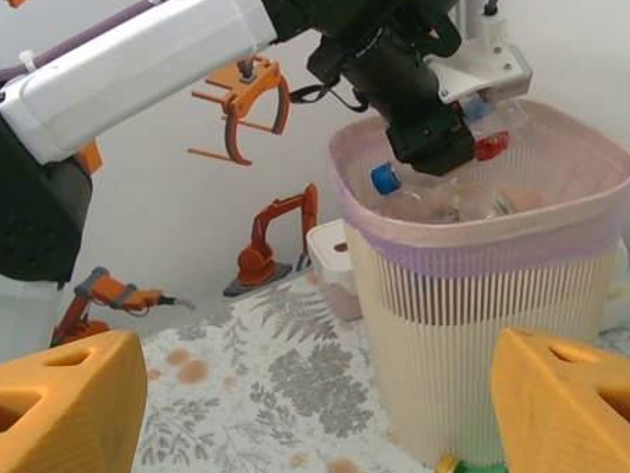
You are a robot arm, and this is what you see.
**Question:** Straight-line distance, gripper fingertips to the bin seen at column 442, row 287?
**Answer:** I estimate 35.1 cm.

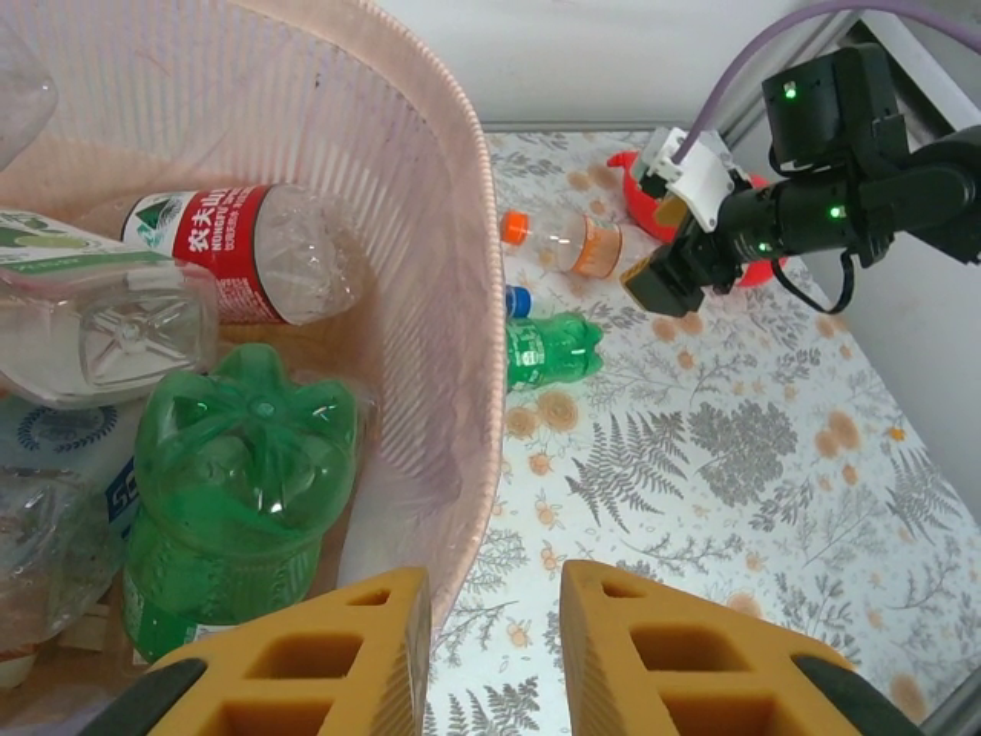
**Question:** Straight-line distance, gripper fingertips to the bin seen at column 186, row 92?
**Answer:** I estimate 25.4 cm.

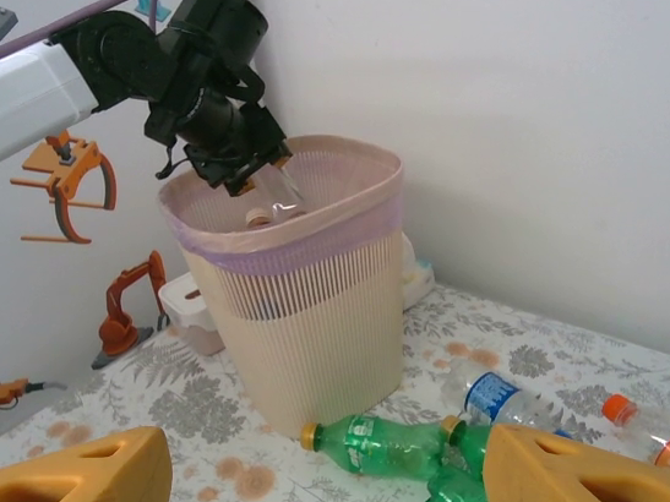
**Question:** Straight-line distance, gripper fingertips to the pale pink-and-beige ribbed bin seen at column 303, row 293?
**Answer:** I estimate 38.0 cm.

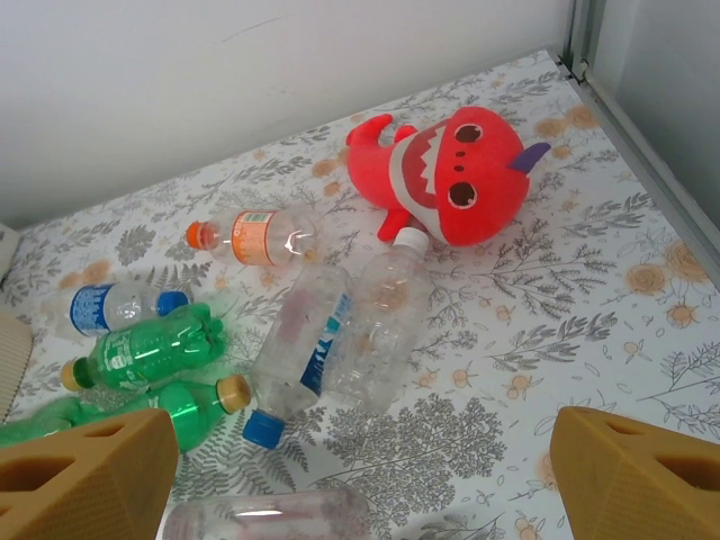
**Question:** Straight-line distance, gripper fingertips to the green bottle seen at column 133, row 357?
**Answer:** I estimate 37.8 cm.

